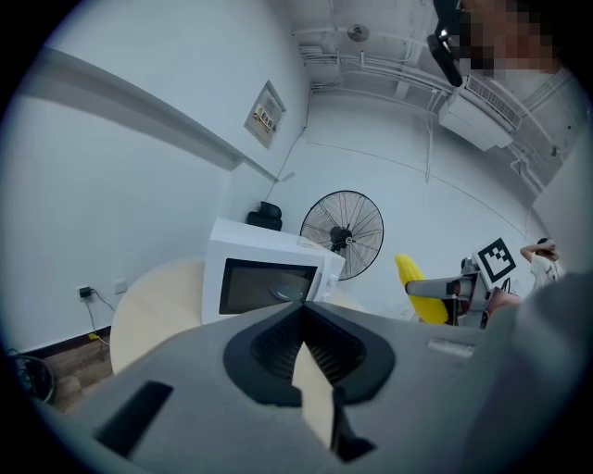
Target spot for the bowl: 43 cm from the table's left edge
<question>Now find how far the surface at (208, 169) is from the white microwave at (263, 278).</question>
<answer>~107.9 centimeters.</answer>
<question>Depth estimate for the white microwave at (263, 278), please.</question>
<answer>~34.8 centimeters.</answer>
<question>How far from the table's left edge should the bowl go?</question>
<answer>The bowl should go 43 cm from the table's left edge.</answer>
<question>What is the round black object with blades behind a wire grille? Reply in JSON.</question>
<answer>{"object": "fan"}</answer>
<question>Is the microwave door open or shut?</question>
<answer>The microwave door is shut.</answer>
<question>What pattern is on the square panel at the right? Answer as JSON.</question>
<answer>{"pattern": "black and white blocky marker"}</answer>
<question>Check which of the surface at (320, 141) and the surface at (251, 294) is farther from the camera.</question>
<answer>The surface at (320, 141).</answer>
